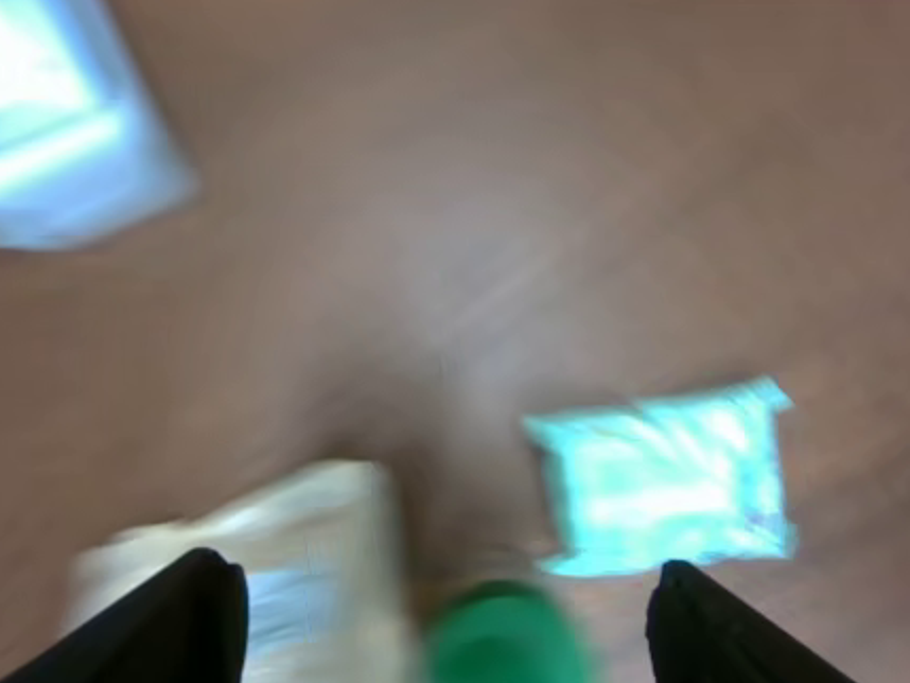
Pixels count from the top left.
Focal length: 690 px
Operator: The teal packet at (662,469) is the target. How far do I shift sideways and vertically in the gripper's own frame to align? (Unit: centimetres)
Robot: right 10.3 centimetres, down 11.9 centimetres
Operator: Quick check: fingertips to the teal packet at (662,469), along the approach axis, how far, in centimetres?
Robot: 19.1 centimetres
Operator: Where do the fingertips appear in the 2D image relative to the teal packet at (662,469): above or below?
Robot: below
